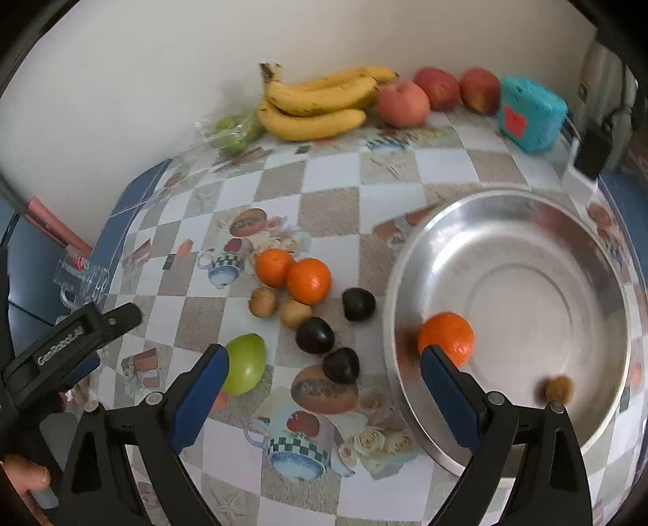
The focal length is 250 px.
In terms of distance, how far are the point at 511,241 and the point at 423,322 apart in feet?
0.375

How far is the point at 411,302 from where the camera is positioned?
168mm

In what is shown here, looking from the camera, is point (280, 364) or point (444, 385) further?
point (280, 364)

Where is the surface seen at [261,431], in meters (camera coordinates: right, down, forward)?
(-0.049, 0.123, 0.169)

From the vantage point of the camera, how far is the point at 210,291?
24.9 centimetres

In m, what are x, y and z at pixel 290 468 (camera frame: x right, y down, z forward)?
(-0.025, 0.148, 0.150)

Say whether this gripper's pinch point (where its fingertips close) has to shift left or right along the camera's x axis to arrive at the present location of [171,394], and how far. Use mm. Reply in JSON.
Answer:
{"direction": "left", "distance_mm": 53}

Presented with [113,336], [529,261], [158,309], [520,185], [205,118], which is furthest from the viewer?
[205,118]

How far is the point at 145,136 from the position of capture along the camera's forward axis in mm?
432

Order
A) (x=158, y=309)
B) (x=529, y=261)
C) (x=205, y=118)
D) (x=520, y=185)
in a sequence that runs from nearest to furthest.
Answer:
(x=529, y=261)
(x=520, y=185)
(x=158, y=309)
(x=205, y=118)

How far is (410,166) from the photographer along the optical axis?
0.241m

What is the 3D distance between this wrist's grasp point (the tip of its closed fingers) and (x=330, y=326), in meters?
0.066

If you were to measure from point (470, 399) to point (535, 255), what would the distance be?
180 mm

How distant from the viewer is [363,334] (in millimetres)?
185

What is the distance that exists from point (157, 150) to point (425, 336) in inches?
27.32

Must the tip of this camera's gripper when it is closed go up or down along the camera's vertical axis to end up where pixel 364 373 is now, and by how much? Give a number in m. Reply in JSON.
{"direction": "down", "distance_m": 0.033}

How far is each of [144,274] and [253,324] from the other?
23.0cm

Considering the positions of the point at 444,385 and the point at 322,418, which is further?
the point at 322,418

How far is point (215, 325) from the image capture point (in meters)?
0.229

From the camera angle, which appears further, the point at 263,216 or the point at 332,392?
the point at 263,216

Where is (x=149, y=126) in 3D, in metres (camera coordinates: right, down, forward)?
(-0.422, -0.368, 0.409)

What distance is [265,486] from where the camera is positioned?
0.146 m

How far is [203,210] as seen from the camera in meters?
0.316

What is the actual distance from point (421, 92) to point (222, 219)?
30.5cm

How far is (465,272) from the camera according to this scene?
7.00 inches

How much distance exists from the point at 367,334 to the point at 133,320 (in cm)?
17.5

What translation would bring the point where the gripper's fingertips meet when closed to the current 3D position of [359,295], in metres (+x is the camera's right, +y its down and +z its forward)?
(0.026, -0.024, 0.050)
